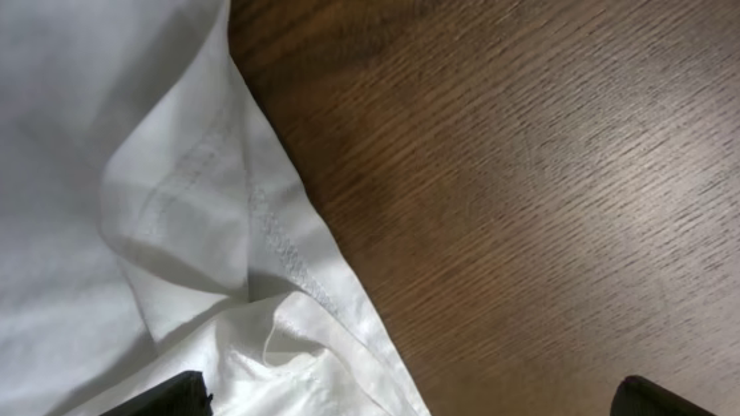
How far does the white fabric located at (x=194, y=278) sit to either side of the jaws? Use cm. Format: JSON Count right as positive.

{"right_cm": -7.5}

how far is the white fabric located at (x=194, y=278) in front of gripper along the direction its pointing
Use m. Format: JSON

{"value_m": 0.056}

